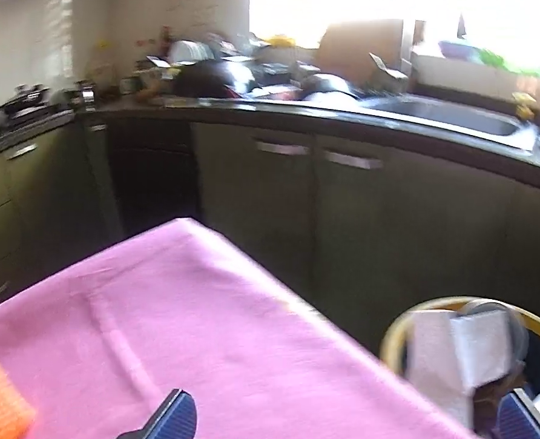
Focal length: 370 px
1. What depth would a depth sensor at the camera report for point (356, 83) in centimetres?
110.6 cm
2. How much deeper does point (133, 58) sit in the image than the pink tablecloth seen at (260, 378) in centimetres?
160.0 cm
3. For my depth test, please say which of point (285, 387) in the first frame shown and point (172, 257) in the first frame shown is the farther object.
point (172, 257) in the first frame shown
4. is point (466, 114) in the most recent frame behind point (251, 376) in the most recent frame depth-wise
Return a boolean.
true
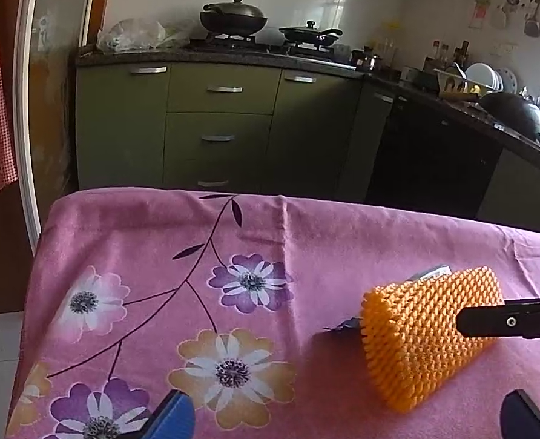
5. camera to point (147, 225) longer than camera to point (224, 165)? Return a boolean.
false
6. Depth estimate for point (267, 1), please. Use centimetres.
178.0 cm
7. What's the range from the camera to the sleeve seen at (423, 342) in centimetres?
18.6 cm
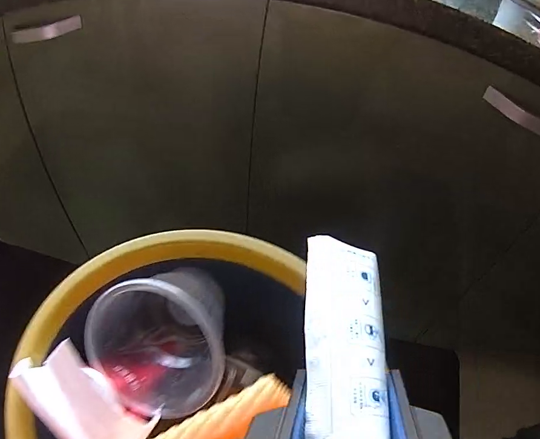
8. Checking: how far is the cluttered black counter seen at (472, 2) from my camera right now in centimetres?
32.4 cm
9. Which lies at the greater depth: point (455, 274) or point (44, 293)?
point (44, 293)
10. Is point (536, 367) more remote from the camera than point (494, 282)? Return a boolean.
true
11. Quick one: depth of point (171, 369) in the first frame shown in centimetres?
26.5 cm
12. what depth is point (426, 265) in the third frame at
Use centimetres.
56.4 cm
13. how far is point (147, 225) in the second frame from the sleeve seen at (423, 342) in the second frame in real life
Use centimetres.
24.0 cm
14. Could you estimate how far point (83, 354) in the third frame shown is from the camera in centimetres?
21.7 cm
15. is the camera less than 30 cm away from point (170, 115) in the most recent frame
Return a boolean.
false
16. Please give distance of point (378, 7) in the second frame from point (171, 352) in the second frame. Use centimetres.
230.4 cm
